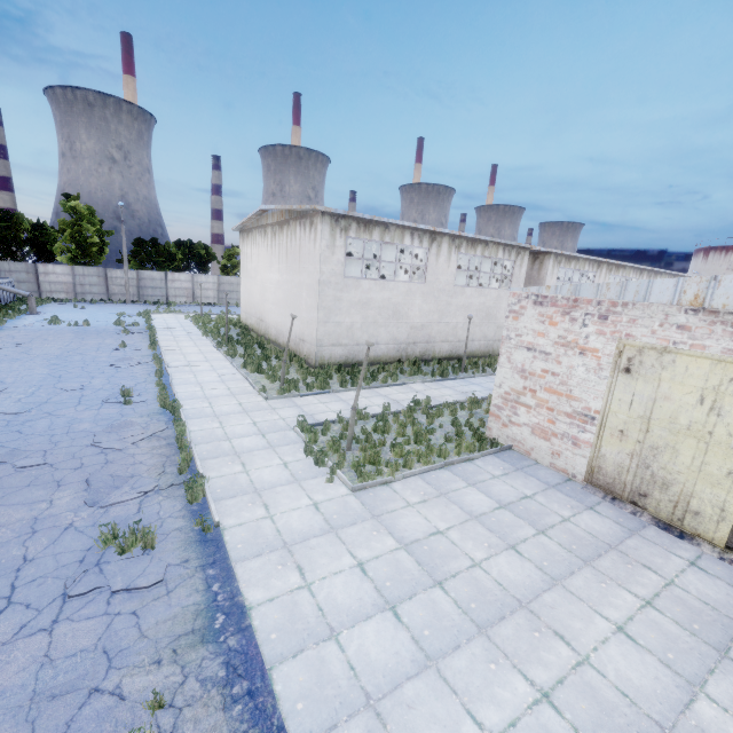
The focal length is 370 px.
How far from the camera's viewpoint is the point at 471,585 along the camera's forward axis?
251 inches

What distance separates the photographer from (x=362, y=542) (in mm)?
7219

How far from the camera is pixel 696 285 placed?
7617mm

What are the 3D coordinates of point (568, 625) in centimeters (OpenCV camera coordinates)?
(318, 408, 577)

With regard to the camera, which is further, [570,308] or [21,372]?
[21,372]

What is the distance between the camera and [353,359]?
20.8 metres

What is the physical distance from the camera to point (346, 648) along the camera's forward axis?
514 cm

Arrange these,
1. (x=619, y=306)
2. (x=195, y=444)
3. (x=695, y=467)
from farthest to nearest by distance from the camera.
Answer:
1. (x=195, y=444)
2. (x=619, y=306)
3. (x=695, y=467)

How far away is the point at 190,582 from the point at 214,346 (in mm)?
18689

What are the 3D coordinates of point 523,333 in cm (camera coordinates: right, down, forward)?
(488, -101, 1136)

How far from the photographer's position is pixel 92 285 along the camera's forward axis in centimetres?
4003

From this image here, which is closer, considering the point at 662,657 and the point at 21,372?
the point at 662,657

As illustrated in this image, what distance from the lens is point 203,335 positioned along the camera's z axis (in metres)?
26.3

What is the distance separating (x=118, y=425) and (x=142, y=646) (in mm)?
8013

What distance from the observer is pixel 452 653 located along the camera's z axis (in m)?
5.20

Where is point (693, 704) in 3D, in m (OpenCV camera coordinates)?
(4.27, 4.42, 4.78)

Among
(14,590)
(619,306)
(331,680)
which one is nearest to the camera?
(331,680)

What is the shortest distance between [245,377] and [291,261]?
809 cm

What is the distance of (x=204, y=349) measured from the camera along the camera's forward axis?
22203 mm

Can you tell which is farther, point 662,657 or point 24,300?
point 24,300

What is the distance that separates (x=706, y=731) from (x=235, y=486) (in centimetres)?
858

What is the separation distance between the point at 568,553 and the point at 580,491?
9.36 ft

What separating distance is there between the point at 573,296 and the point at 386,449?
684 cm
